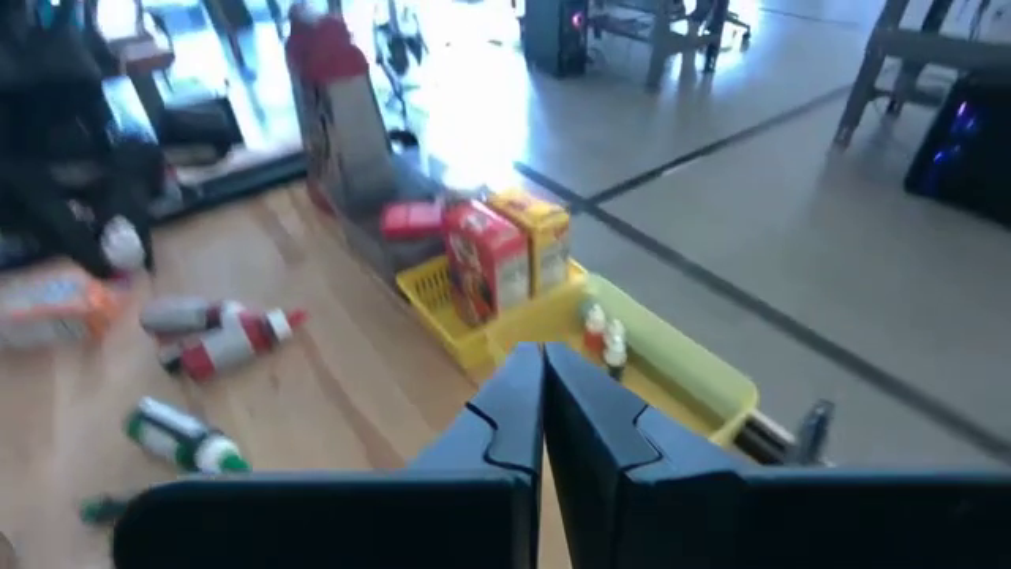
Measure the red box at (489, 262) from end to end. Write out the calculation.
Real size ≈ 9.6 cm
Edge pixels: (480, 204), (497, 314)
Apparent size = √((497 - 480)² + (314 - 204)²) = 111 px
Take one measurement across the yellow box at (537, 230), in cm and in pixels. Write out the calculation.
Real size ≈ 9.2 cm
Edge pixels: (519, 190), (562, 282)
Apparent size = √((562 - 519)² + (282 - 190)²) = 102 px
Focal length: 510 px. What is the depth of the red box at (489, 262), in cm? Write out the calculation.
Depth = focal length × real size / apparent size = 510 × 9.6 / 111 = 44.1 cm
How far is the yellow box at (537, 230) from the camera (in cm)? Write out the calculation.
Depth = focal length × real size / apparent size = 510 × 9.2 / 102 = 46.0 cm
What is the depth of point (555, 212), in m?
0.440
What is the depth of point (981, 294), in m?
1.702
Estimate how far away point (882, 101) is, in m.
2.816
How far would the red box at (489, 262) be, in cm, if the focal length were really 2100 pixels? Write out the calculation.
Depth = focal length × real size / apparent size = 2100 × 9.6 / 111 = 181.6 cm
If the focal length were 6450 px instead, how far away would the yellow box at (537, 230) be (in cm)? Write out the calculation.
Depth = focal length × real size / apparent size = 6450 × 9.2 / 102 = 581.8 cm
